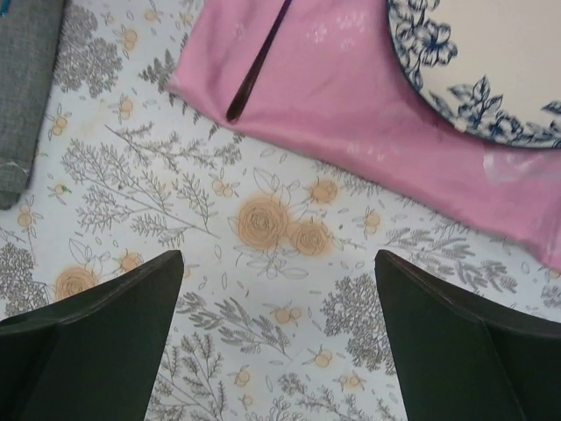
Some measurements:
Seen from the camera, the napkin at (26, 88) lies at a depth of 27.9 centimeters.
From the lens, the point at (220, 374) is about 28.4 centimeters away.
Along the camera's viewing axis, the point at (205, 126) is 28.6 centimeters out.
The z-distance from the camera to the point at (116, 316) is 9.1 centimeters.
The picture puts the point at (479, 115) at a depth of 25.4 centimeters.
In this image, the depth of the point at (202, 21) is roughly 26.6 centimeters.
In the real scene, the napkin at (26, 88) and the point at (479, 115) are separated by 35.8 centimeters, point to point.
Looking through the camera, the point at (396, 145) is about 26.0 centimeters away.
